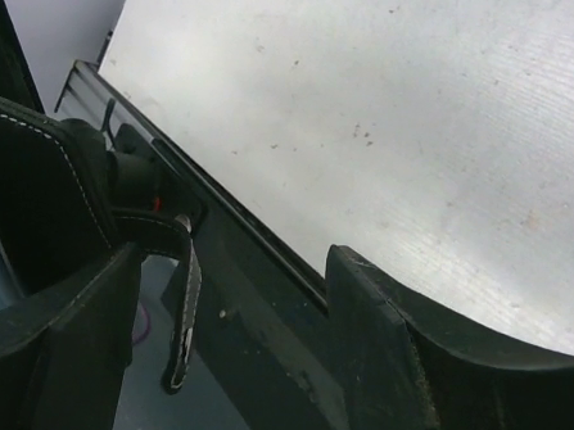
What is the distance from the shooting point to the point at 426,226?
378 millimetres

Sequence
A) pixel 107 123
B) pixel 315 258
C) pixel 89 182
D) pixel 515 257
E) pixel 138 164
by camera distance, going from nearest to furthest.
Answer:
1. pixel 89 182
2. pixel 515 257
3. pixel 315 258
4. pixel 138 164
5. pixel 107 123

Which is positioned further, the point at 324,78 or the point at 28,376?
the point at 324,78

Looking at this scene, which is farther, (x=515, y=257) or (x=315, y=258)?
(x=315, y=258)

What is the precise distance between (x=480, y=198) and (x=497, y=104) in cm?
6.5

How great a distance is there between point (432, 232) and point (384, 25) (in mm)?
173

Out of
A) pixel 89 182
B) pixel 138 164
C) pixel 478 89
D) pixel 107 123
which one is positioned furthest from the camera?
pixel 107 123

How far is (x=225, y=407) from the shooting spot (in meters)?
0.48

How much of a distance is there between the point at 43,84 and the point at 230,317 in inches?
19.61

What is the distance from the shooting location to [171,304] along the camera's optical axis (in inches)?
21.47

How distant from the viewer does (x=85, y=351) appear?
0.10m

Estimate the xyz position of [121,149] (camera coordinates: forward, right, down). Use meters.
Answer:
(0.616, -0.208, -0.082)

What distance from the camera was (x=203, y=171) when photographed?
53.8 cm

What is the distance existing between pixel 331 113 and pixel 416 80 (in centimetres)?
7.8

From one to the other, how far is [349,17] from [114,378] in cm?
38.9

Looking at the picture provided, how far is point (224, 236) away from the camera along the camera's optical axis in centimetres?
50.6

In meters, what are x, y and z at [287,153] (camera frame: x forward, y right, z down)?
(0.465, -0.001, -0.057)

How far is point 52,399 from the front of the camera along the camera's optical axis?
7.9 centimetres

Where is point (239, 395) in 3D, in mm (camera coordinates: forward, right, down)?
(476, -45, 168)

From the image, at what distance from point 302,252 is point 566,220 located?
202 millimetres

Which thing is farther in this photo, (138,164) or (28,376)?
(138,164)

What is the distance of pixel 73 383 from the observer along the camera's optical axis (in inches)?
3.52

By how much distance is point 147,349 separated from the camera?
569 mm
